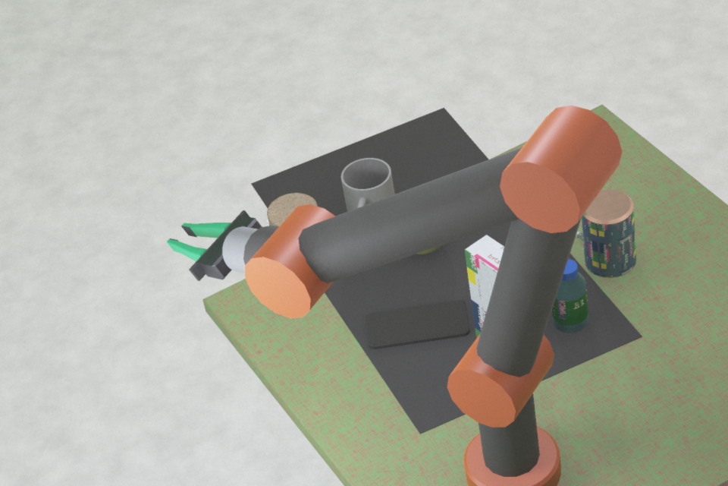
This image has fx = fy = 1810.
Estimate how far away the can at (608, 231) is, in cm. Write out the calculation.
Real span ≈ 12.5 cm
Edge pixels: (606, 190), (611, 277)
Apparent span = √((611 - 606)² + (277 - 190)²) = 87 px
Depth = focal length · real span / apparent span = 1810 · 12.5 / 87 = 260.1 cm
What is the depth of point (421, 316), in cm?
257.6
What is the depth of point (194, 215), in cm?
398.7
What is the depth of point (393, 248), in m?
2.061
